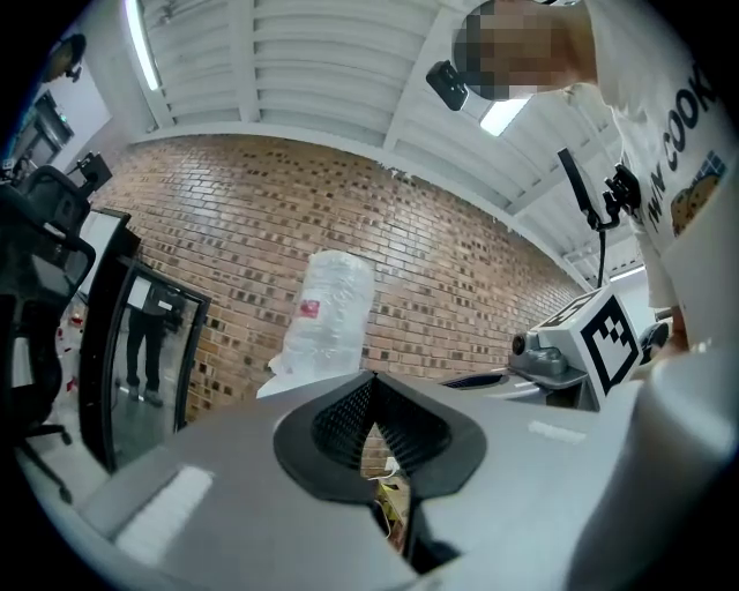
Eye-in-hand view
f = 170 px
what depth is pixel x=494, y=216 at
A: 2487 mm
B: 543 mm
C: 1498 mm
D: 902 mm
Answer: C
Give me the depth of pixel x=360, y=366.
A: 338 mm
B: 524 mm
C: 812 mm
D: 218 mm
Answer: C
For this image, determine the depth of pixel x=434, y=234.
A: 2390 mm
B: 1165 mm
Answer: B
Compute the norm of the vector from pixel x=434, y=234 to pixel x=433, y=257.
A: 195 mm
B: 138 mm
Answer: A
